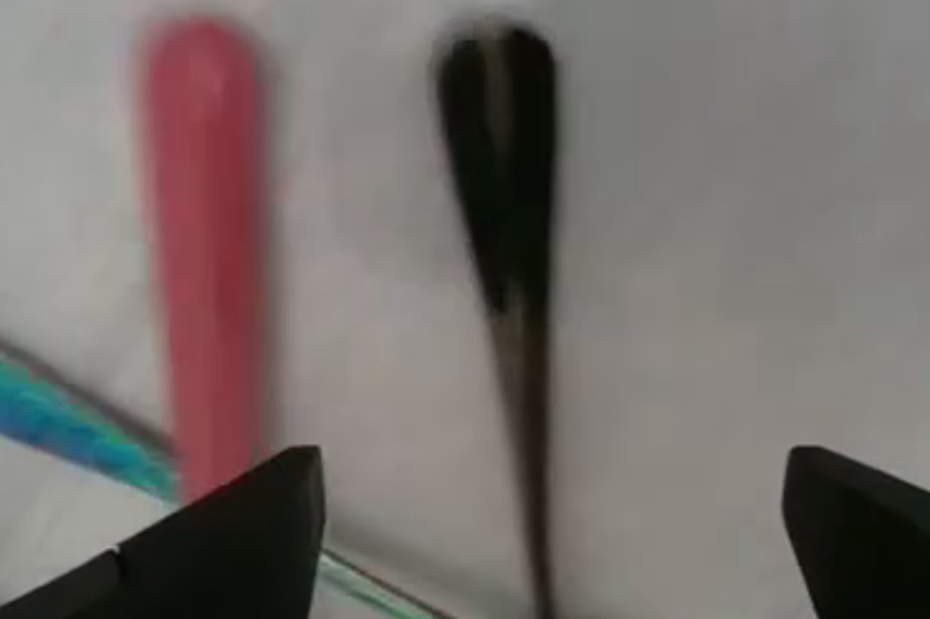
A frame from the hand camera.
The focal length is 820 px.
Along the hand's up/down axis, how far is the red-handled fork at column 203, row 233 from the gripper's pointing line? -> 1.7 cm up
